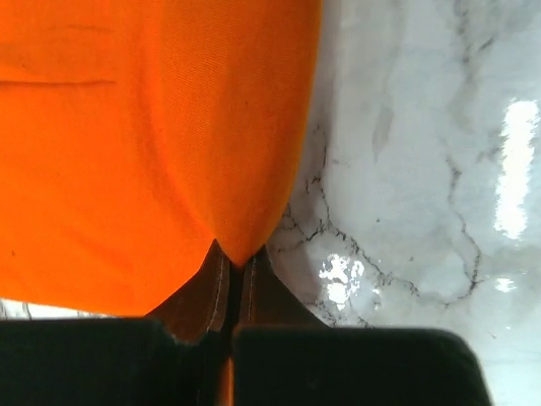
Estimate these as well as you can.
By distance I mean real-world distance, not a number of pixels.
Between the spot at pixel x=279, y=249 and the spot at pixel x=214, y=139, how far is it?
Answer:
60 mm.
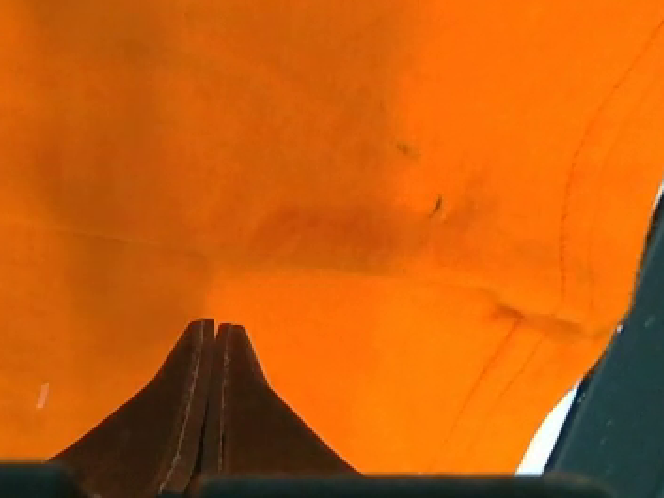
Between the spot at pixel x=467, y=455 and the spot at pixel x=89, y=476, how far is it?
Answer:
160 mm.
